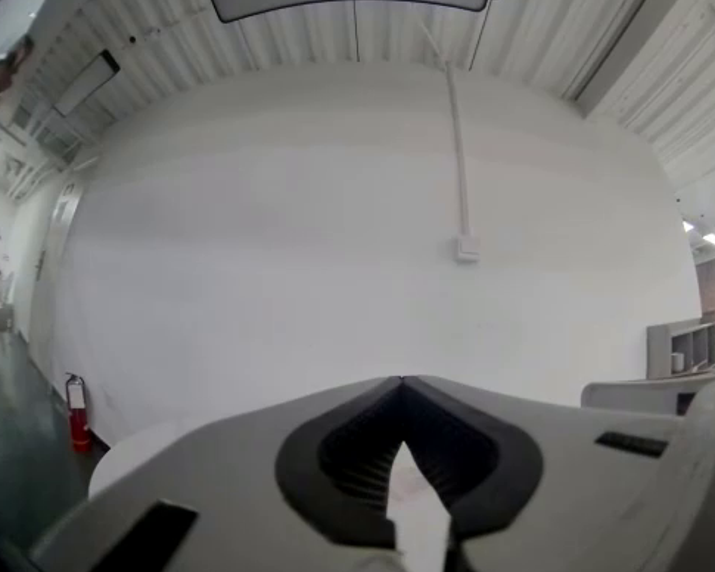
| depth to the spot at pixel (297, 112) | 917 mm. |
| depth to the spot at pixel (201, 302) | 788 mm. |
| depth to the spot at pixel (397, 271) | 730 mm. |
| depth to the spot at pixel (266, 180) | 851 mm. |
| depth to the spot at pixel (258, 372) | 722 mm. |
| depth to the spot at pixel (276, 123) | 917 mm. |
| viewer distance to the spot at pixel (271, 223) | 812 mm. |
